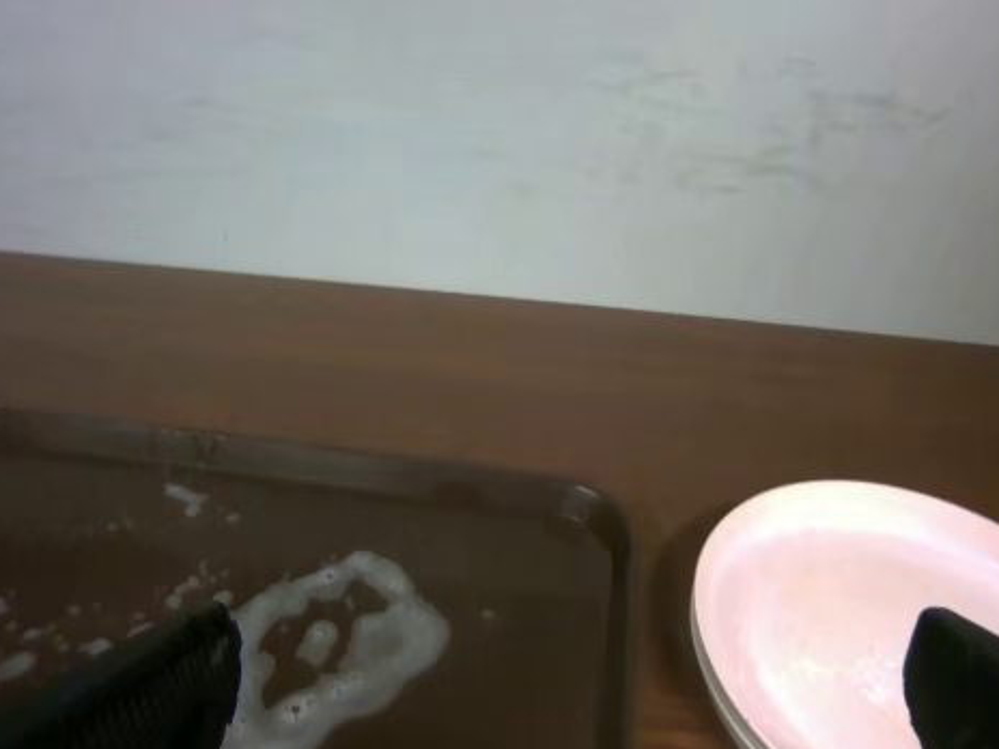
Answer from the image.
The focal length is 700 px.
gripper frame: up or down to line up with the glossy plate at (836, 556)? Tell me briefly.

It's down.

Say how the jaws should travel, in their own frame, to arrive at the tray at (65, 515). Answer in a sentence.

It's 10.0 inches left, 5.2 inches down and 8.5 inches forward in the gripper's frame.

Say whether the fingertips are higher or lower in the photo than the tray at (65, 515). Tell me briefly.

In the photo, the fingertips appear lower than the tray at (65, 515).

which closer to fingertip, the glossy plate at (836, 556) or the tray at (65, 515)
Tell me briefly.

That would be the glossy plate.

